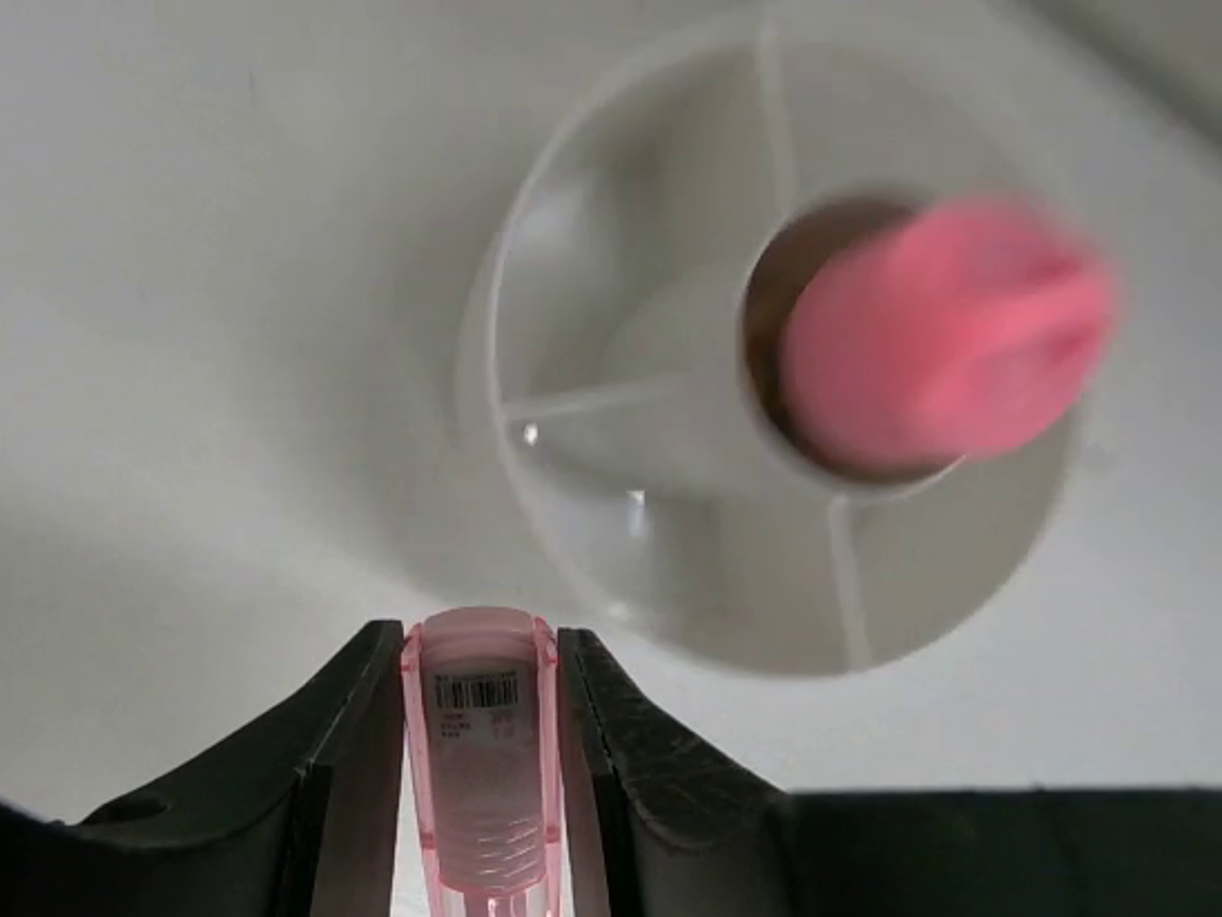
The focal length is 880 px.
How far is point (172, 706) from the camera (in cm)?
27.1
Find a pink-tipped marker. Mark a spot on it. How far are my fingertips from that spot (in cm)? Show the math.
Where the fingertips would meet: pixel (482, 643), depth ≈ 14.9 cm
Pink-tipped marker: pixel (944, 340), depth ≈ 14.3 cm
Forward = object depth − fingertip depth = 14.3 − 14.9 = -0.6 cm
Right of the fingertips ≈ 7.6 cm
Down from the fingertips ≈ -5.0 cm
Distance = √(forward² + right² + down²) = √((-0.6)² + 7.6² + (-5.0)²) = 9.1 cm
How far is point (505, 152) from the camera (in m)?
0.283
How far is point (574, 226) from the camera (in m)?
0.286
